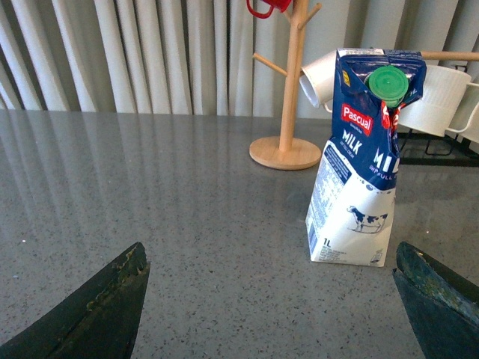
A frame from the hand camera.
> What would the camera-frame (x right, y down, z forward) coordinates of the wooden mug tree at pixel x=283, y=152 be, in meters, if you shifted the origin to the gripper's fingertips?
0.068, -0.076, 0.421
